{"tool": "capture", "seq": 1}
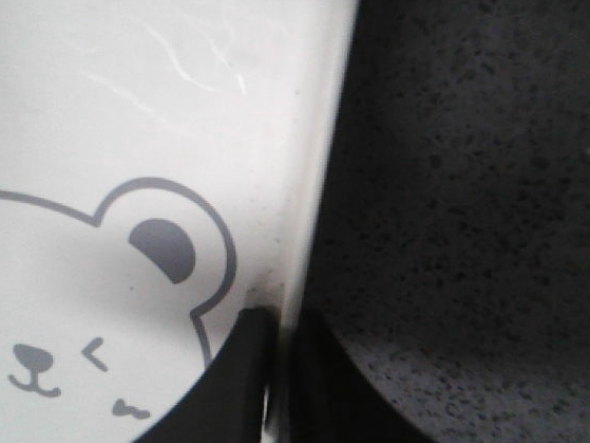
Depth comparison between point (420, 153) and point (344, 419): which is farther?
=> point (420, 153)
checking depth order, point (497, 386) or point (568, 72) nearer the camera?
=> point (568, 72)
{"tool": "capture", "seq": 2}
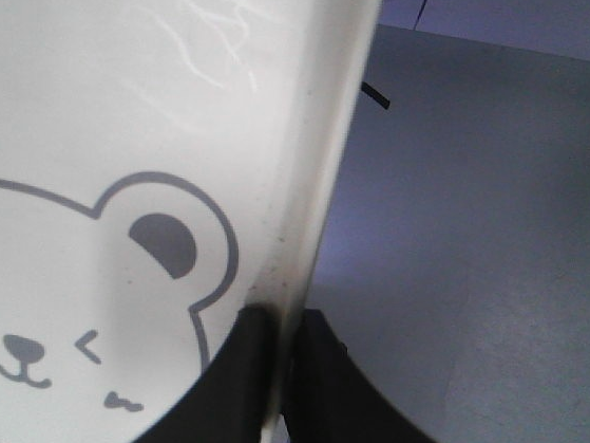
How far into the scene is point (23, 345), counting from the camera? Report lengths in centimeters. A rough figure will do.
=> about 13 centimetres
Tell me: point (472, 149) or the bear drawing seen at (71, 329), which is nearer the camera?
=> the bear drawing seen at (71, 329)
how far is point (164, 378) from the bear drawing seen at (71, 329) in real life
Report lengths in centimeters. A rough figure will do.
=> about 3 centimetres
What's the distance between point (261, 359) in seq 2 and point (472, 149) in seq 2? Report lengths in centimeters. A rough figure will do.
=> about 105 centimetres
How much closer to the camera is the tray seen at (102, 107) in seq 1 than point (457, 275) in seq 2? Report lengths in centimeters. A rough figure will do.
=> 96 centimetres
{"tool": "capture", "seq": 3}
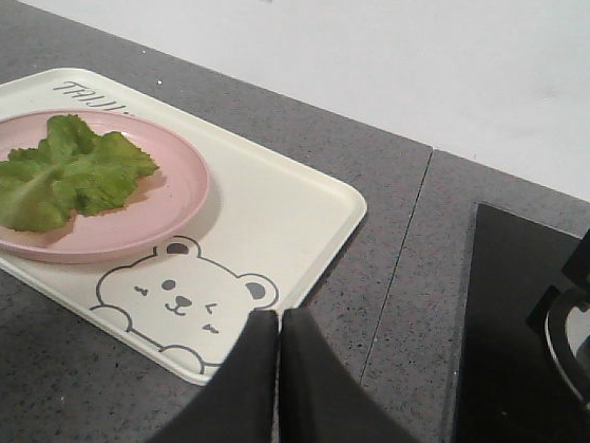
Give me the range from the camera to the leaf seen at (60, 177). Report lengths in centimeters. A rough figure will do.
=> about 41 centimetres
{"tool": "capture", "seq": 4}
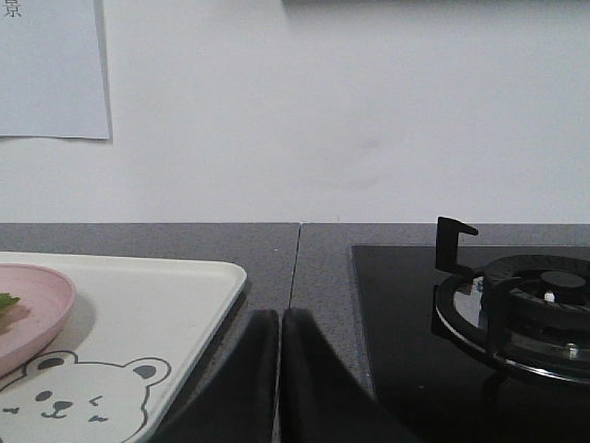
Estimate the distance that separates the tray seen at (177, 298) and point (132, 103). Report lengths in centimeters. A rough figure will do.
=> about 30 centimetres
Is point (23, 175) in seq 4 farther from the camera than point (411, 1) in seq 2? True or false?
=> false
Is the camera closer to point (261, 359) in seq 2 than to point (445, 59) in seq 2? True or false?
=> true
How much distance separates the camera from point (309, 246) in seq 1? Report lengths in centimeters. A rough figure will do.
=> about 13 centimetres
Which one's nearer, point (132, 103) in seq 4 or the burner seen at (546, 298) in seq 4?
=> the burner seen at (546, 298) in seq 4
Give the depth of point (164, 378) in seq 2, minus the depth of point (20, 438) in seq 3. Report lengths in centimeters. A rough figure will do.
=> -13 centimetres
